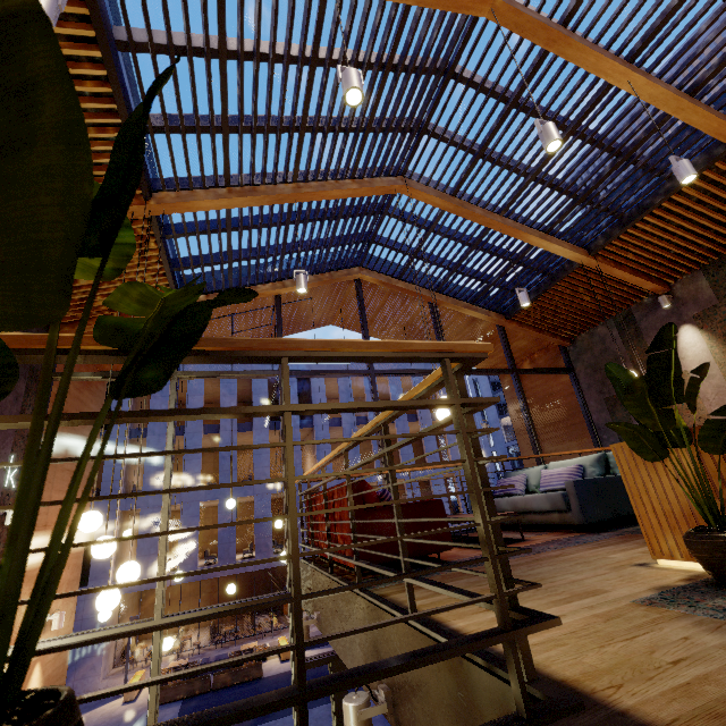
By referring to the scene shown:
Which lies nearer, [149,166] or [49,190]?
[49,190]

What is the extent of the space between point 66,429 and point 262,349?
8.10m

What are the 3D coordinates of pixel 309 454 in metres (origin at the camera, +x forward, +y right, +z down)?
(26.61, -3.95, 6.69)

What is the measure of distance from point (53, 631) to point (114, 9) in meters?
9.35

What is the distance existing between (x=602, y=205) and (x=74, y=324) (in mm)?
9837

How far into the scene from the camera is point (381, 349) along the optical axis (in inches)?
49.9

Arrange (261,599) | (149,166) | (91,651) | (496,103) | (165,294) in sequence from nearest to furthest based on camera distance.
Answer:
1. (165,294)
2. (149,166)
3. (496,103)
4. (261,599)
5. (91,651)

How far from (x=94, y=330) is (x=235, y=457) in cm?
2348

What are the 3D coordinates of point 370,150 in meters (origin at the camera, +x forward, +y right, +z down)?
(5.86, 0.12, -3.43)

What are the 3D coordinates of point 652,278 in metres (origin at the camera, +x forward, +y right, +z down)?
(7.83, 6.25, -1.82)

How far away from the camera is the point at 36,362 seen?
3.26 feet

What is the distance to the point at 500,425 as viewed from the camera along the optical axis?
43.0m

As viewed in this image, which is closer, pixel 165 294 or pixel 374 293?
pixel 165 294

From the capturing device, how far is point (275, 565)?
68.3ft

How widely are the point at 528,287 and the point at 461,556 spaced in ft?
23.0

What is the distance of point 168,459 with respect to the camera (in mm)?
6309

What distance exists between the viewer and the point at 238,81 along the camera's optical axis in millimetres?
4184

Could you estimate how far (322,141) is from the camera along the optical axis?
5.36m

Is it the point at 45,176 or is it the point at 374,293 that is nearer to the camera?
the point at 45,176

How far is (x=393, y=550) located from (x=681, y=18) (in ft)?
22.6

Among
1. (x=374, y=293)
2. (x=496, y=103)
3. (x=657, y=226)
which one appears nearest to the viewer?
(x=496, y=103)

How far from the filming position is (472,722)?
54.6 inches

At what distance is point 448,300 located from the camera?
946 cm
